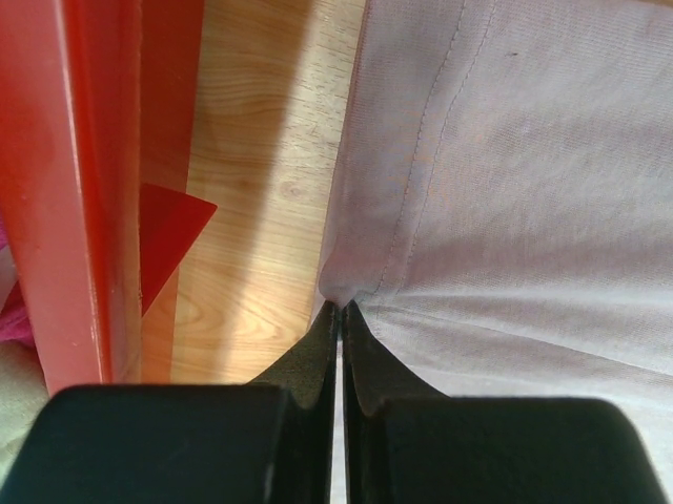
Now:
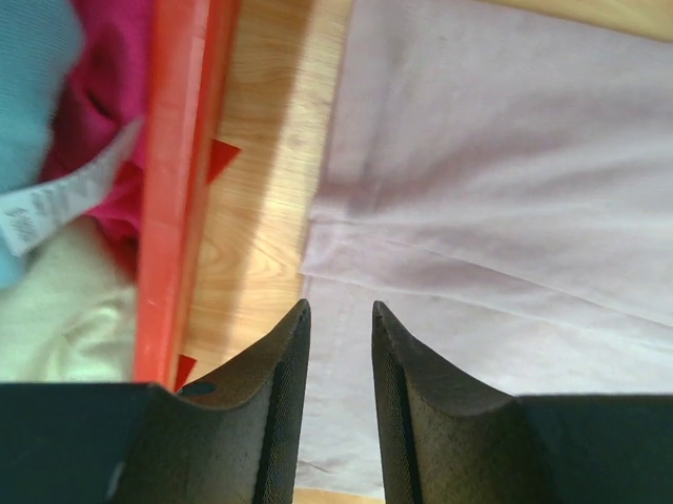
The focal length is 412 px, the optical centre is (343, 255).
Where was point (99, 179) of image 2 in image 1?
out of view
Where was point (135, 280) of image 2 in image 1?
hidden
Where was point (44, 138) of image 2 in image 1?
out of view
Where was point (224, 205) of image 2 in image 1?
[201, 260]
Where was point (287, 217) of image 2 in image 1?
[282, 278]
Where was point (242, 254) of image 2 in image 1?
[228, 314]
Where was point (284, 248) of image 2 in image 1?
[279, 310]
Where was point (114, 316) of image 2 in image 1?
hidden
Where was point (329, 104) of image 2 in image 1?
[336, 145]
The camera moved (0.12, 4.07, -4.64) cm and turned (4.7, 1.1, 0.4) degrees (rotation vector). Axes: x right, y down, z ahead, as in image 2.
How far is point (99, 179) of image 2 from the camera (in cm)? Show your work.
In image 1: out of view, so can't triangulate
Depth by eye ≈ 11.0 cm
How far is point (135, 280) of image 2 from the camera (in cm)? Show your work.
In image 1: hidden, so can't triangulate
Depth by eye ≈ 16.5 cm
